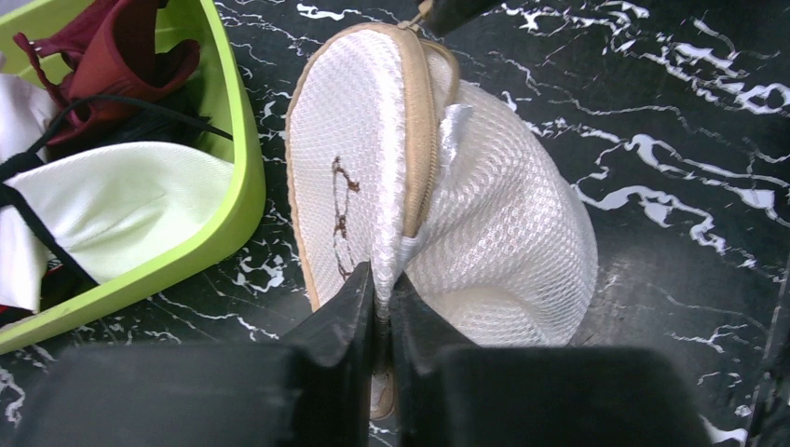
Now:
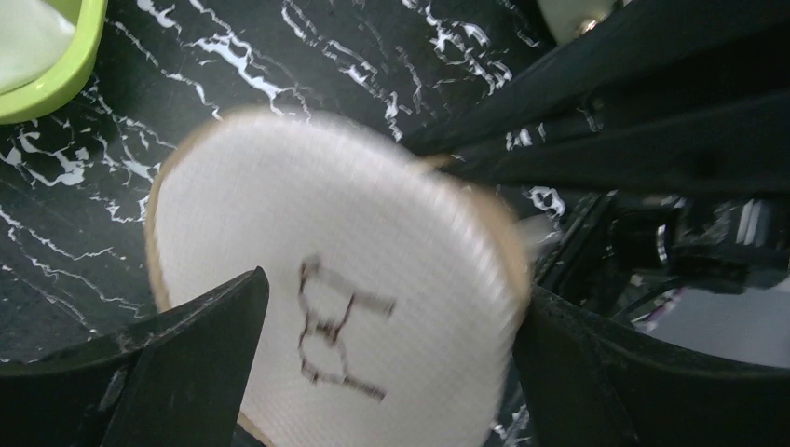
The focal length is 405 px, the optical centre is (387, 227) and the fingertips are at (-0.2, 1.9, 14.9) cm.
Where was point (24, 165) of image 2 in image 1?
[248, 282]
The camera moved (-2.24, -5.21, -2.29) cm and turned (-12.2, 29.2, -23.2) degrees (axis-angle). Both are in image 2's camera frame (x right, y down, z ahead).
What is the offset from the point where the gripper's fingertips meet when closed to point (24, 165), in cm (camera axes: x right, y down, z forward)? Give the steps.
Same point in image 1: (248, 282)
Lens distortion: small
Corrected for the turn = (248, 282) rotated by (12.2, -29.2, 23.2) degrees = (-59, 60)
Shift in y = 60 - 165 = -105 px
Pixels from centre = 60 - 227 = -167 px
Depth = (focal length · move down - pixels from centre · move ahead) / shift = (405 · (-5.21) - (-167) · (-2.29)) / (-105) = (-2110.05 - 382.43) / (-105) = -2492.48 / (-105) = 23.7 cm
Right of the camera ≈ -21.7 cm
Down from the camera ≈ -3.7 cm
Offset = (right, down, depth) - fingertips = (-21.7, -3.7, 23.7) - (-0.2, 1.9, 14.9) = (-21.5, -5.6, 8.8) cm
Would closing now pinch that exact spot? no
